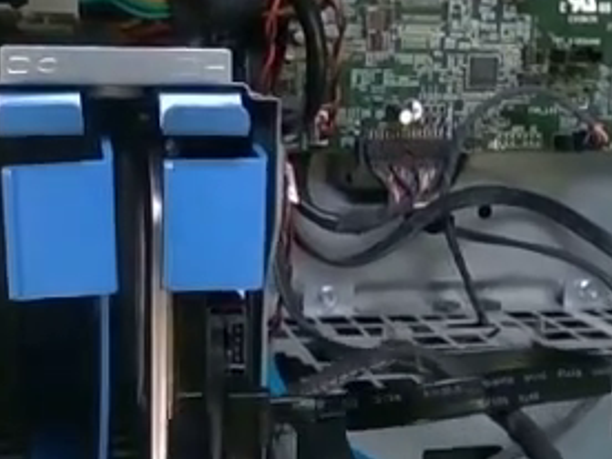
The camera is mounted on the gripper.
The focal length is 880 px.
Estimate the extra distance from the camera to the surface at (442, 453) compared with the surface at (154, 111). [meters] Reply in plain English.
That's about 0.092 m.
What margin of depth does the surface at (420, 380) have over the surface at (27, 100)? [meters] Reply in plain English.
Just about 0.062 m.
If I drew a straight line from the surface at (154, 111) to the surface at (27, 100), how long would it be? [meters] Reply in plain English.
About 0.025 m.
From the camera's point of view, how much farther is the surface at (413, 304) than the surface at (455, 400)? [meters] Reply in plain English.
About 0.134 m further away.
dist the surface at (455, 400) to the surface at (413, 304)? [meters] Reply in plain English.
Estimated: 0.134 m.
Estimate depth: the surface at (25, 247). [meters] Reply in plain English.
I'd say 0.161 m.
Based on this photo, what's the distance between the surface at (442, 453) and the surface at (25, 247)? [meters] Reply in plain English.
It's about 0.146 m.
